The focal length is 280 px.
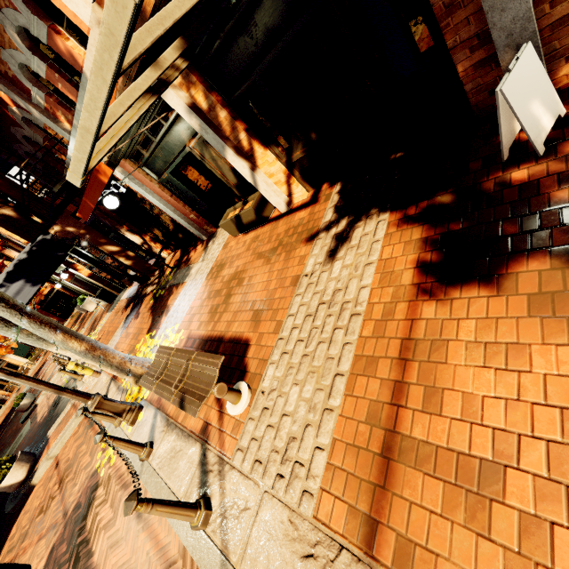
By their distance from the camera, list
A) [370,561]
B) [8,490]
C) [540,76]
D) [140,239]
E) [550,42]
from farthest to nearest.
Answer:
[140,239], [8,490], [550,42], [540,76], [370,561]

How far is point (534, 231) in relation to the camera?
7.61 ft

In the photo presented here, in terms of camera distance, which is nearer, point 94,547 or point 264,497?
point 264,497

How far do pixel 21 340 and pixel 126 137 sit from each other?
4.84 m

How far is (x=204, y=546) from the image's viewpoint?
284 centimetres

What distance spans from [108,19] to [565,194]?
3.32 m

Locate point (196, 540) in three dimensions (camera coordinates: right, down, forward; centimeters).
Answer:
(-91, 265, 294)

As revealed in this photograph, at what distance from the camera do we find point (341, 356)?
2943 millimetres

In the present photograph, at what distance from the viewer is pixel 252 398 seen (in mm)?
3576

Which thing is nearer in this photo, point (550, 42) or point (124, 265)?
point (550, 42)

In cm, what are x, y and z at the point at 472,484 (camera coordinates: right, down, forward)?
(116, 124, 176)

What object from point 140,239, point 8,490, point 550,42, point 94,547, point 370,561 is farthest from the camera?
point 140,239

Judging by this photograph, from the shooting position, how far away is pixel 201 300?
22.0 ft

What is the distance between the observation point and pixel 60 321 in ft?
118

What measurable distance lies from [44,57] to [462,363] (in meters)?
8.73

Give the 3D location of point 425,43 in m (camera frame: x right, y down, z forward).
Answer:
(1.63, -2.79, 3.29)

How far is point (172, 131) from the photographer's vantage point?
6.33m

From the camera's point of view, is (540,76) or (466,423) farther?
(540,76)

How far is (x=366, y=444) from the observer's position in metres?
2.31

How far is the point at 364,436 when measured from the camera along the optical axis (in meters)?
2.36

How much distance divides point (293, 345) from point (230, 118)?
385cm

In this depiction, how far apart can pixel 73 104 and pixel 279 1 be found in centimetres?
593

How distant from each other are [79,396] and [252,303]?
3.52 m
